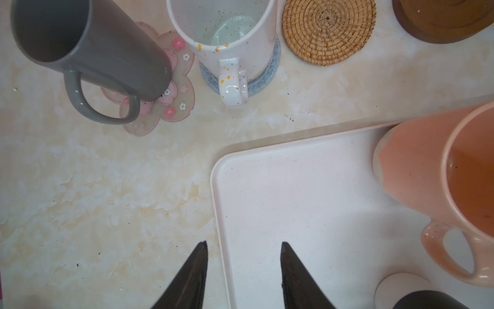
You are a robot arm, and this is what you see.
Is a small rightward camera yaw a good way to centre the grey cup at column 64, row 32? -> No
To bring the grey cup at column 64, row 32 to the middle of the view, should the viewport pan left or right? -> Left
